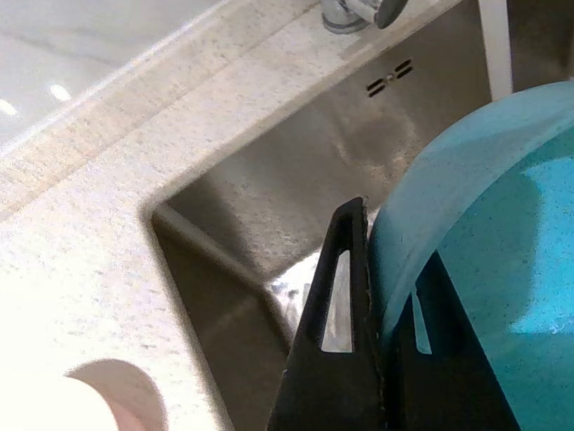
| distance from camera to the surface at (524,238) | 15 centimetres. |
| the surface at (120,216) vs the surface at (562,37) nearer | The surface at (120,216). |
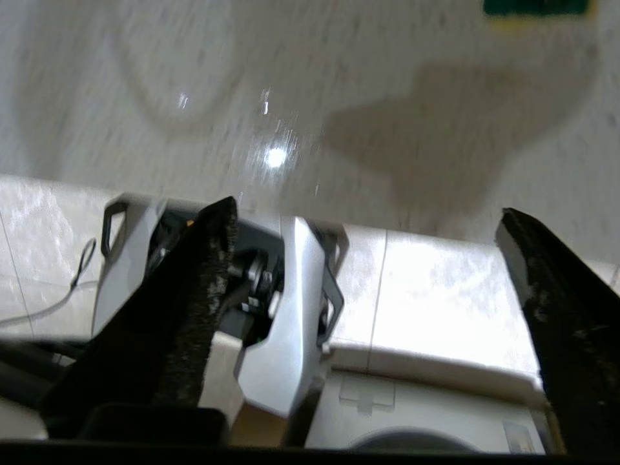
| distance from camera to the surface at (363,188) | 18 centimetres. |
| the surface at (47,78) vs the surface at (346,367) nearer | The surface at (47,78). |
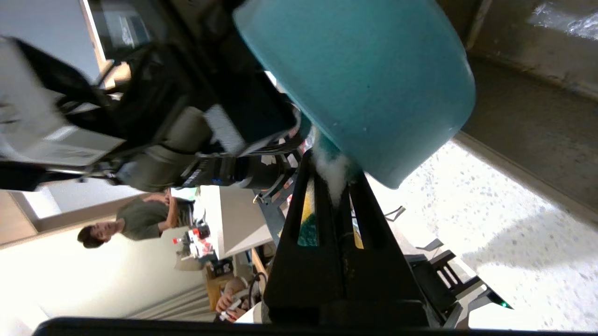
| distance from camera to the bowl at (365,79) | 9 centimetres. |
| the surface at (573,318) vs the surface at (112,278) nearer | The surface at (573,318). |
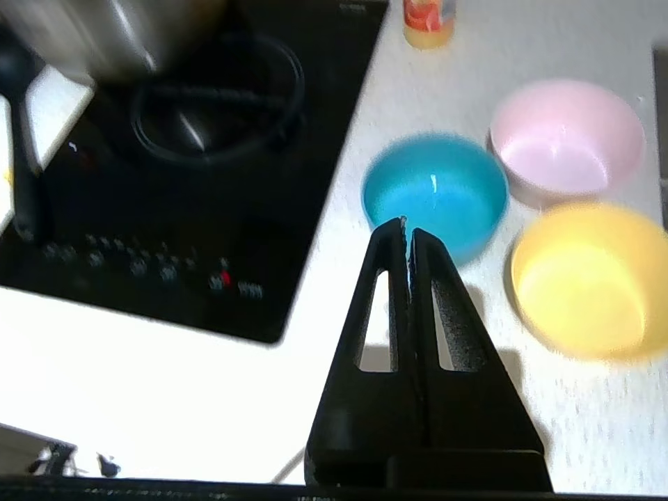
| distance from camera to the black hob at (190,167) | 46 centimetres. |
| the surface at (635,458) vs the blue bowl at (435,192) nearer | The surface at (635,458). |
